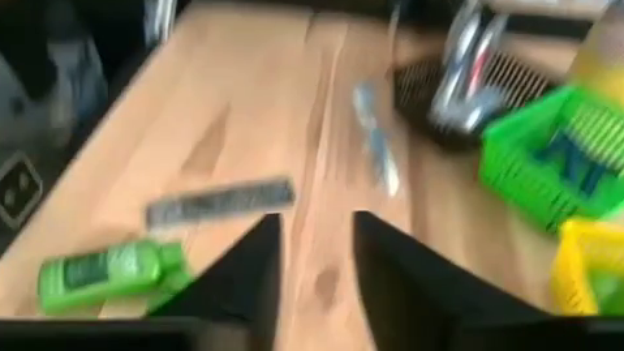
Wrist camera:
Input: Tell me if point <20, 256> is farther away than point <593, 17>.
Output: No.
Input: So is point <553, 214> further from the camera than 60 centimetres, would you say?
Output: No.
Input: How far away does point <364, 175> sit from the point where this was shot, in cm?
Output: 42.2 centimetres.
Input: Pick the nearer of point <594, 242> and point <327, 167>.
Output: Point <594, 242>.
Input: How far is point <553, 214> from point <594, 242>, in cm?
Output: 5.2 centimetres.
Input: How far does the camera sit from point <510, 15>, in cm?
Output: 67.7 centimetres.
